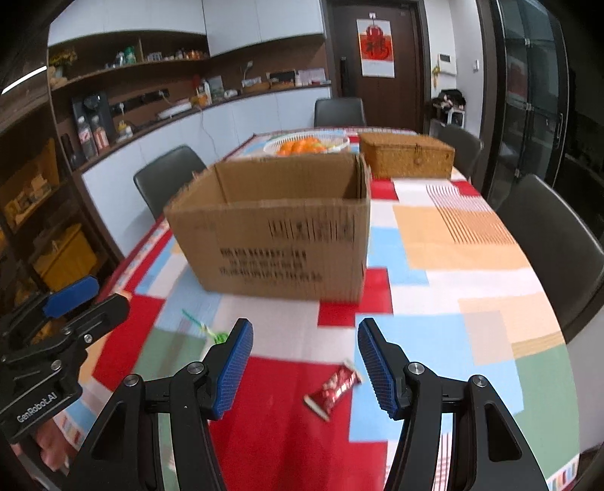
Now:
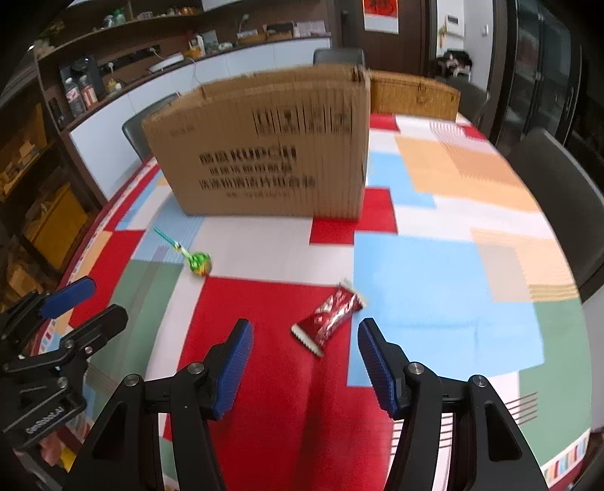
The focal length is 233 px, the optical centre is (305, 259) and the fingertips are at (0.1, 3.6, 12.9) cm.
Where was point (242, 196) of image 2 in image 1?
[258, 282]
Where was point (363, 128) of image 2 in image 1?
[363, 235]
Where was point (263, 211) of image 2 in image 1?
[276, 295]
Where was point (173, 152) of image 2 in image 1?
[195, 242]
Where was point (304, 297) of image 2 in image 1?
[313, 374]
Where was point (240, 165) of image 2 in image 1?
[257, 260]
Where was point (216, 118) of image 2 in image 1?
[236, 222]
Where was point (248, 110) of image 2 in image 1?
[265, 219]
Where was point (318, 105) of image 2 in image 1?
[325, 219]
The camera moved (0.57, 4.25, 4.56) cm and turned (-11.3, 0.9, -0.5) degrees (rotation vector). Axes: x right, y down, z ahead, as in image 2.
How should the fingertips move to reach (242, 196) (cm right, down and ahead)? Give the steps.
Same point in image 1: (258, 282)
Lens distortion: too large to triangulate
Depth ≈ 24.6 cm
Right of the camera ≈ -7.0 cm
Down from the camera ≈ -7.1 cm
From the fingertips = (right, down, depth) - fingertips = (-7.0, -7.1, 24.6) - (0.1, 3.6, 12.9) = (-7.1, -10.7, 11.7) cm
Would closing now pinch that exact spot? no
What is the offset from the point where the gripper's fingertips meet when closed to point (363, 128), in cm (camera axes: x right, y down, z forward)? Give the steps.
Same point in image 1: (363, 235)
Lens distortion: too large to triangulate
Depth ≈ 16.1 cm
Right of the camera ≈ 4.6 cm
Down from the camera ≈ -10.5 cm
From the fingertips = (right, down, depth) - fingertips = (4.6, -10.5, 16.1) - (0.1, 3.6, 12.9) = (4.5, -14.1, 3.2) cm
Would closing now pinch that exact spot? no
